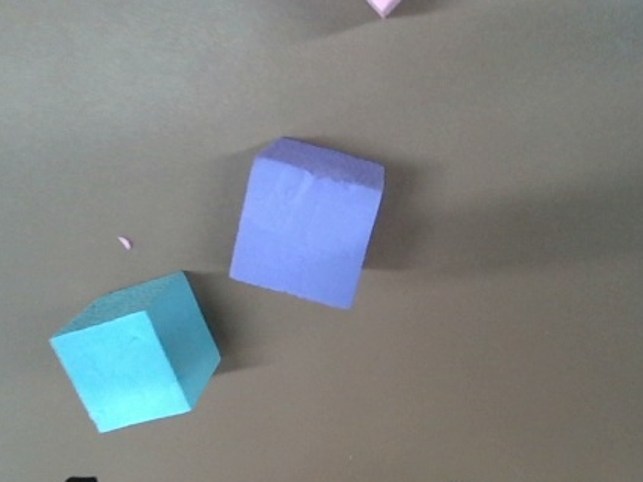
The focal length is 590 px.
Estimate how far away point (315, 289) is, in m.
0.277
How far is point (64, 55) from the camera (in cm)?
30.7
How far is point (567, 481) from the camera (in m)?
0.374
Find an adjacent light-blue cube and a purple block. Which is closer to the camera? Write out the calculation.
Adjacent light-blue cube: pixel (136, 353), depth ~ 30.5 cm
Purple block: pixel (306, 222), depth ~ 26.6 cm
Comparison: 26.6 < 30.5
Closer: purple block
